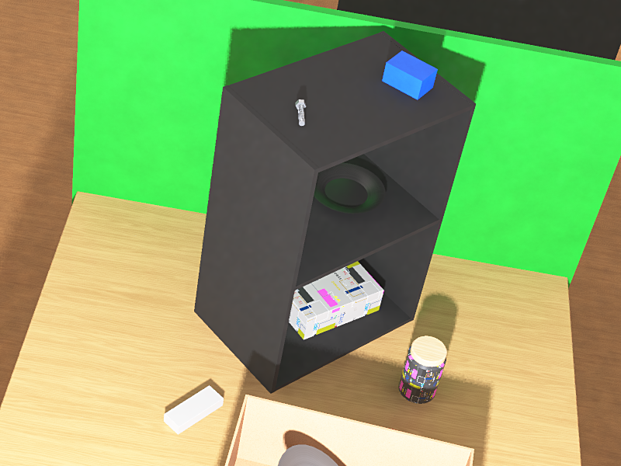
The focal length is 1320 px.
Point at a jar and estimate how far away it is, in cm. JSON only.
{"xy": [422, 370], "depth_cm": 246.6}
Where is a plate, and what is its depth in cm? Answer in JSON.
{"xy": [349, 189], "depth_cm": 252.9}
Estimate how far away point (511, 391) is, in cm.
259.4
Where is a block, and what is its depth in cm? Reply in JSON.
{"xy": [193, 409], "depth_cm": 241.5}
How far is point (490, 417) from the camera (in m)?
2.537
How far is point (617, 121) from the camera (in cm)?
258.4
